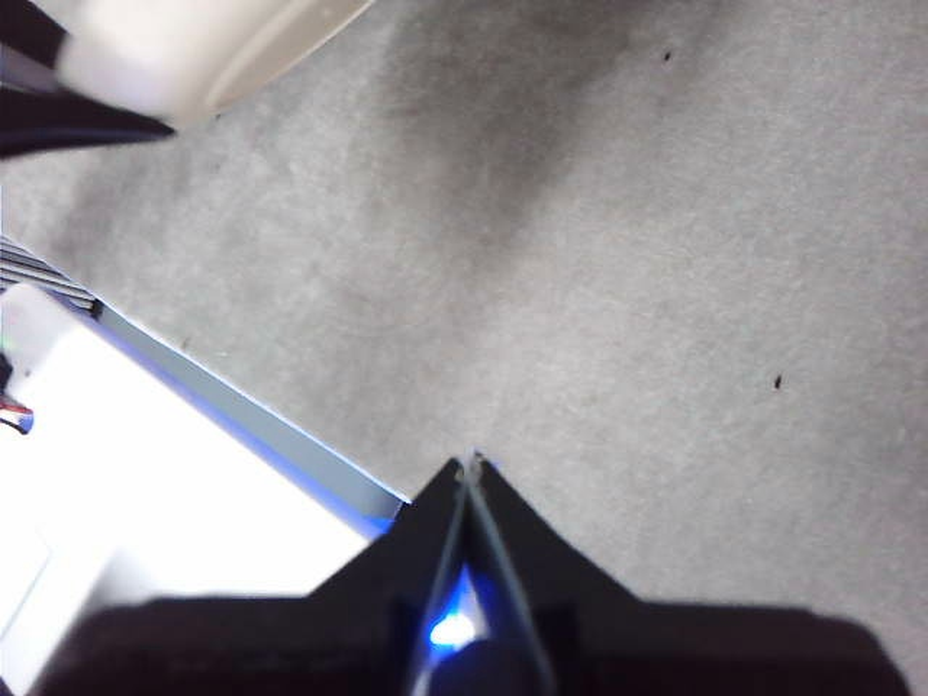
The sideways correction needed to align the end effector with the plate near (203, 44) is 8.0 cm to the left.
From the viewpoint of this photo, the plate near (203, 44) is 19.3 cm away.
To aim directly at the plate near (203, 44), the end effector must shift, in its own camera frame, up.
